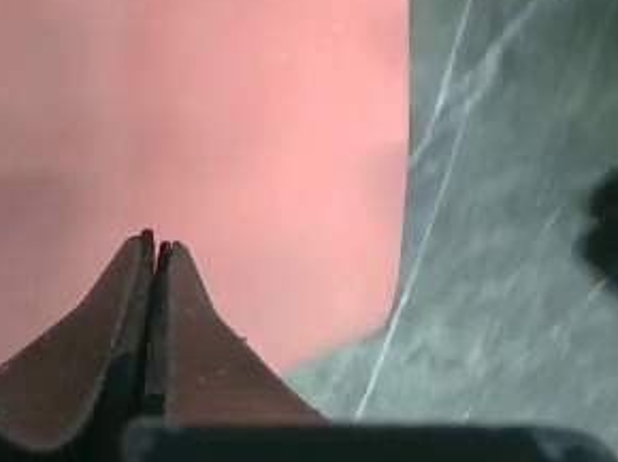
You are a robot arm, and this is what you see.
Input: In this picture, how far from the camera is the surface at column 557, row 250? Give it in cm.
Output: Around 44.8 centimetres.
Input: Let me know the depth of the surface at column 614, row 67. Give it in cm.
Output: That's 44.2 centimetres.
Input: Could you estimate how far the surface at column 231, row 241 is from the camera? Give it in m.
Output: Roughly 0.277 metres from the viewpoint.
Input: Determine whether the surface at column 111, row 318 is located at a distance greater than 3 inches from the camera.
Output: yes
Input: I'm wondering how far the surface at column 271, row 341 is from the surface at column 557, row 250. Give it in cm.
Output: It comes to 20.2 centimetres.
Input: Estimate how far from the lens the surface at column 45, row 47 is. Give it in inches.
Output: About 8.4 inches.
